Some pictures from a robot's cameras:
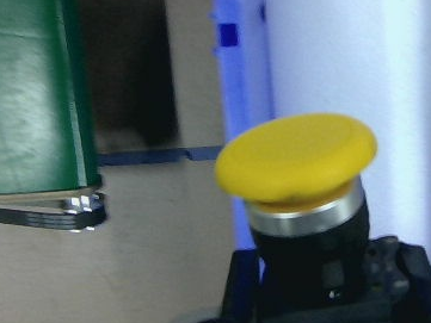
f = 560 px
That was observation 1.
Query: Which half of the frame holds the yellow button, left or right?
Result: Right.
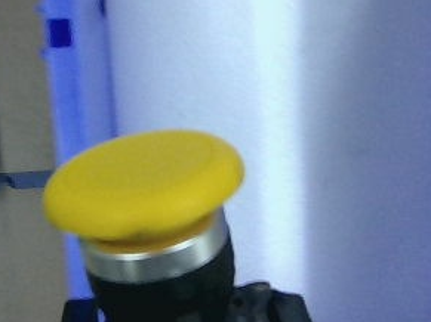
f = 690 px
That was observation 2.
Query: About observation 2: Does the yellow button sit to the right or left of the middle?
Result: Left.
